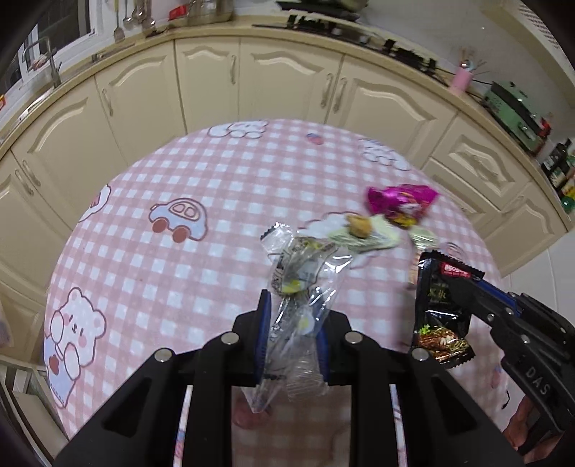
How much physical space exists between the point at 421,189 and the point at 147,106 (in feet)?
3.705

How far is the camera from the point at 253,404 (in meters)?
0.098

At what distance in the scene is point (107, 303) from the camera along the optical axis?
0.449 ft

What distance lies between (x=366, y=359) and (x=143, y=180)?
259 millimetres

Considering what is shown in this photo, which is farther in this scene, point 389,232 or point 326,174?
point 326,174

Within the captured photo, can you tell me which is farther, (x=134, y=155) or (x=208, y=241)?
(x=134, y=155)

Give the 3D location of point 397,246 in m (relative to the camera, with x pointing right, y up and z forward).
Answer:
(0.107, -0.006, 0.201)

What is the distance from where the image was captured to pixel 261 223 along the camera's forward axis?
19.4 centimetres

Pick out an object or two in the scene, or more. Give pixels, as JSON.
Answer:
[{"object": "clear plastic wrapper", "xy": [306, 287]}]

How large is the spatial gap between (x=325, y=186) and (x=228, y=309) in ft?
0.500

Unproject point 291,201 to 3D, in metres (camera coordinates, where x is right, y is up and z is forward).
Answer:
(0.002, 0.037, 0.211)

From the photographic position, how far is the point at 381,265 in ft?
0.617

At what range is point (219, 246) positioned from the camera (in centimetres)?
17.8

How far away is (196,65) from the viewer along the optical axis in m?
0.701

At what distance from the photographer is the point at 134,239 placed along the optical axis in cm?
17.0

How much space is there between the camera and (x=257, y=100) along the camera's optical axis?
30.30 inches

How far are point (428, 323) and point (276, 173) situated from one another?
0.197 metres

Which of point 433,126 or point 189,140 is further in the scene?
point 433,126
